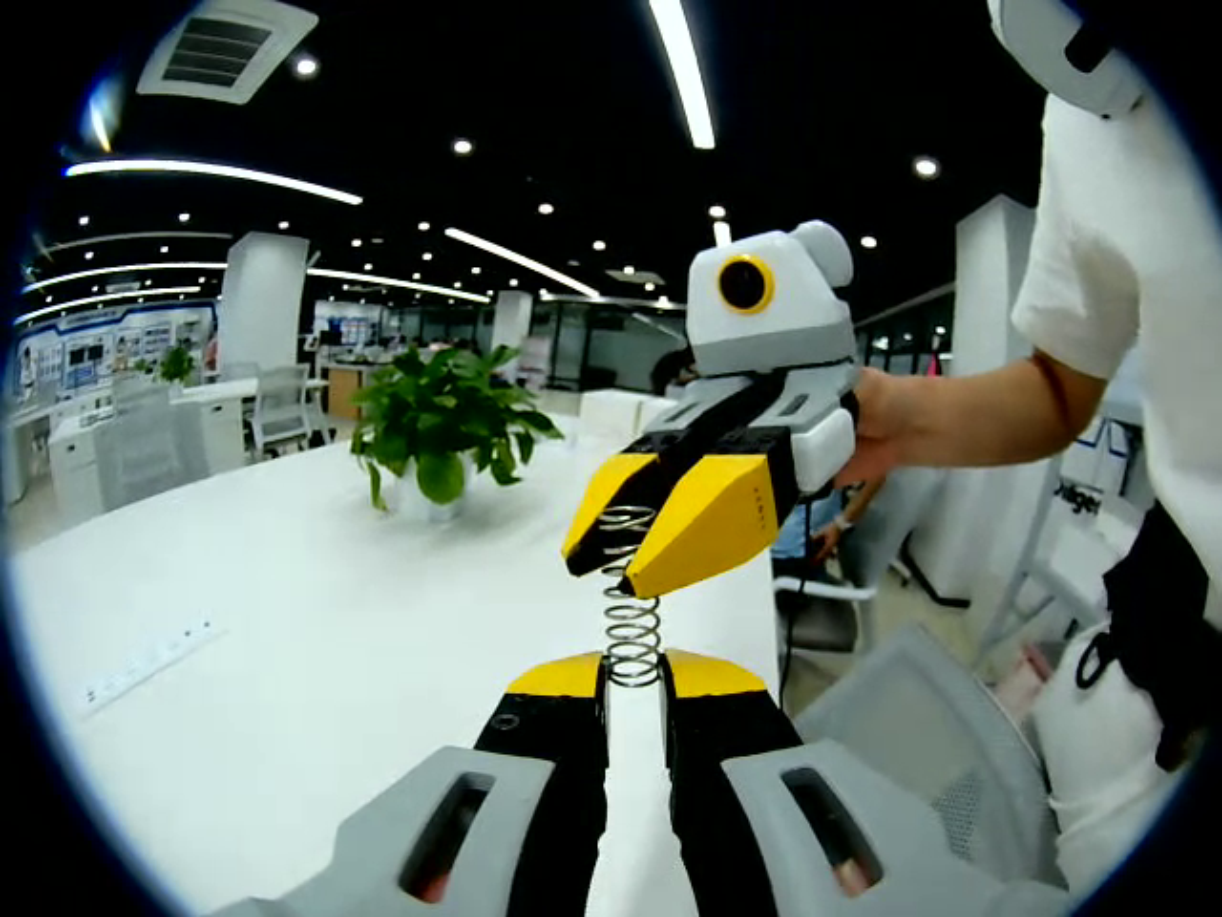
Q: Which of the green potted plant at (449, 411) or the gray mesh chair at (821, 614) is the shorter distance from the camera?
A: the green potted plant
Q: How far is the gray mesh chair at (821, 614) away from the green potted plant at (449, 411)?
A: 1.127 m
